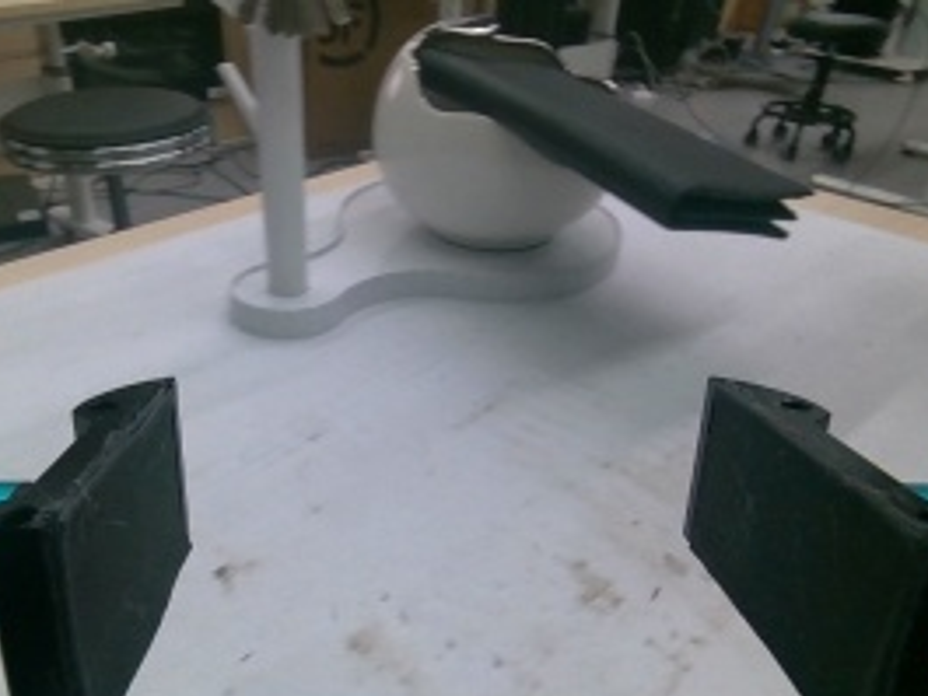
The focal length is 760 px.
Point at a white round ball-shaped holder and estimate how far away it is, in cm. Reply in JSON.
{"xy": [492, 197], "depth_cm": 37.8}
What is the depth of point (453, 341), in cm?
36.1
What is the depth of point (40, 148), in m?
1.052
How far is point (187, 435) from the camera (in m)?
0.298
